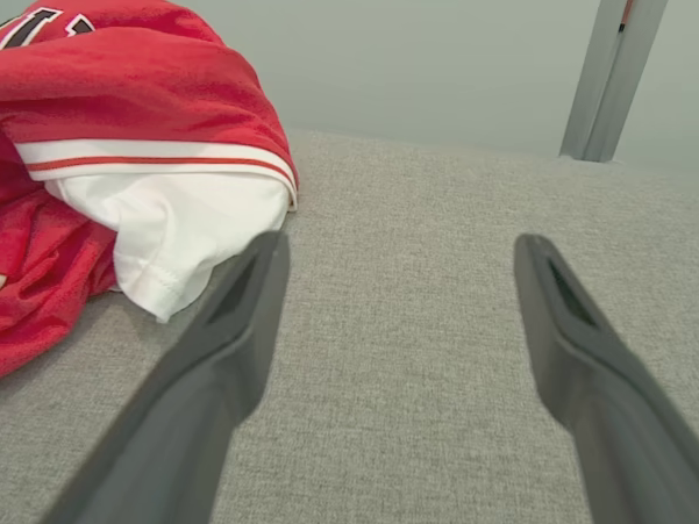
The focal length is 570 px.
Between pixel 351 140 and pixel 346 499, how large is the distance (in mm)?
314

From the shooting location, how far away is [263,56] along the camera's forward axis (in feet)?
2.403

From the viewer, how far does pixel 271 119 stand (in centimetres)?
34.5

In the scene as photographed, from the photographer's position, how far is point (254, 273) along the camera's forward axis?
9.5 centimetres

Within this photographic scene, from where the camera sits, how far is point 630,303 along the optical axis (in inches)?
11.46

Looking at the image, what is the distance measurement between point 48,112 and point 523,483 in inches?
9.62

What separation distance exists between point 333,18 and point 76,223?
52.7cm

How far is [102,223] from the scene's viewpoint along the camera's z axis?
0.271m

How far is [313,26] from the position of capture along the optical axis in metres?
0.702

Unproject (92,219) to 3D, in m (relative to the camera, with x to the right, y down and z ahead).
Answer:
(-0.118, -0.020, 0.269)

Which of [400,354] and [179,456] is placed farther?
[400,354]

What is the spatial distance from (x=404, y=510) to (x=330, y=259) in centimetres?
14.3

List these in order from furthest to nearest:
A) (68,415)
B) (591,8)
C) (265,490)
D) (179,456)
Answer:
(591,8), (68,415), (265,490), (179,456)

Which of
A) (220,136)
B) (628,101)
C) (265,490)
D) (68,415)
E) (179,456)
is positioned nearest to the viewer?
(179,456)

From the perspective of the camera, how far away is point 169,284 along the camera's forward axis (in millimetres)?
249

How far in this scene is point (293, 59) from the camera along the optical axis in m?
0.731

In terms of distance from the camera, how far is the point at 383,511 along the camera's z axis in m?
0.206

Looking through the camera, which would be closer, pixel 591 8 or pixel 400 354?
pixel 400 354

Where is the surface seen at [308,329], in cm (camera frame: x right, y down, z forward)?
(-1.9, 3.1, 27.1)

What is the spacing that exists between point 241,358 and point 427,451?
0.524 feet

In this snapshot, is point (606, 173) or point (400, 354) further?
point (606, 173)

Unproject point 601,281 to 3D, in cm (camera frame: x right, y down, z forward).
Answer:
(13.8, 1.1, 30.4)
